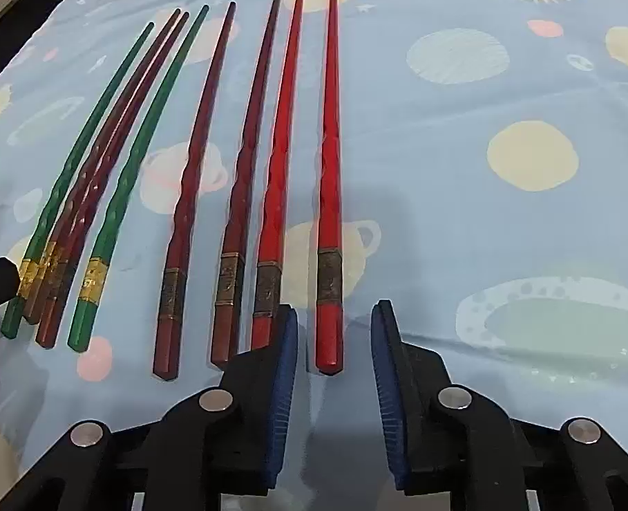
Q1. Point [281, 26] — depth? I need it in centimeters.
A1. 22.5 cm

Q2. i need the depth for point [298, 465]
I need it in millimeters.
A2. 113 mm

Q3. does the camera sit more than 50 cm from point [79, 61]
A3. Nope

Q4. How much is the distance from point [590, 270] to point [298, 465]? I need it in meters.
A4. 0.108 m

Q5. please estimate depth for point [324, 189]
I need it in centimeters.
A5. 15.8 cm

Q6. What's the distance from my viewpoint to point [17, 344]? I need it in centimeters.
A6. 15.9 cm

